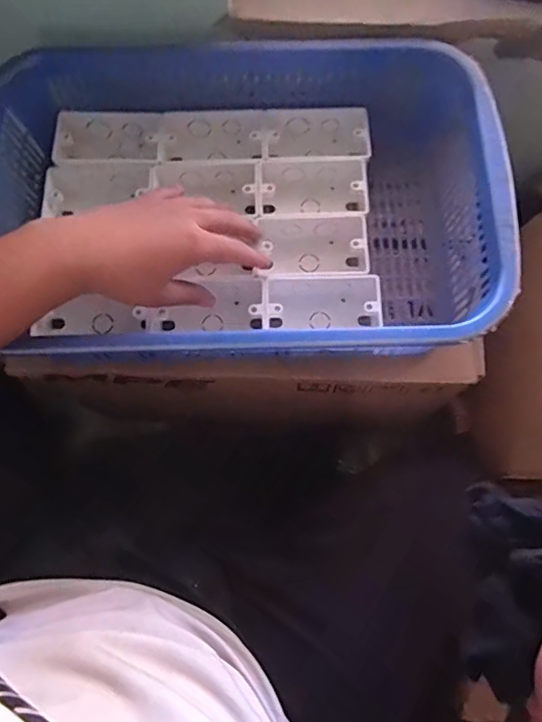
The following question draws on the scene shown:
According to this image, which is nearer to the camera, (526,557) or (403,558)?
(526,557)

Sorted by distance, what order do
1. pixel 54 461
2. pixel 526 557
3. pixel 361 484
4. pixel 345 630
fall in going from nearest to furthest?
pixel 526 557 < pixel 345 630 < pixel 361 484 < pixel 54 461

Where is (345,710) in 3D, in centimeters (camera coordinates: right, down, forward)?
(6.6, 31.3, 46.0)

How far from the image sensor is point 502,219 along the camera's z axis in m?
0.43

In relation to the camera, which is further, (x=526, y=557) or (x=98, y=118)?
(x=98, y=118)

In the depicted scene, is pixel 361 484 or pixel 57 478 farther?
pixel 57 478

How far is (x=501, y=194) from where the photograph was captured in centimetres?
43.3

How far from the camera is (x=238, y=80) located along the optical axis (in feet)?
1.68

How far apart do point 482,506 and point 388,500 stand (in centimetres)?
17.7

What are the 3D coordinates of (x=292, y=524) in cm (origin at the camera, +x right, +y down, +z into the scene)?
(2.2, 17.4, 54.6)

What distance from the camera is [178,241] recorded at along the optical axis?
0.40 m

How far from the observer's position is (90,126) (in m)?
0.55

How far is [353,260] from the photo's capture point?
536mm

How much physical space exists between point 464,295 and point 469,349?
53 millimetres

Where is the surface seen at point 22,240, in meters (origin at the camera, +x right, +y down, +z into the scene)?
(-0.173, -0.084, 0.357)

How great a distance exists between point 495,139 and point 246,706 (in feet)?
1.59

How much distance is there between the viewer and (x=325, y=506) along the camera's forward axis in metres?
0.55

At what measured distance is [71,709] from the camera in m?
0.28

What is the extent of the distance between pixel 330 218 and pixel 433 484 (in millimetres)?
289

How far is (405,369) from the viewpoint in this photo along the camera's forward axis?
0.51 m

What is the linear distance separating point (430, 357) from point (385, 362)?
0.143ft

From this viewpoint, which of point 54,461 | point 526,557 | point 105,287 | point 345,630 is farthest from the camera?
point 54,461

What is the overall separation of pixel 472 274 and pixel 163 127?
349 mm
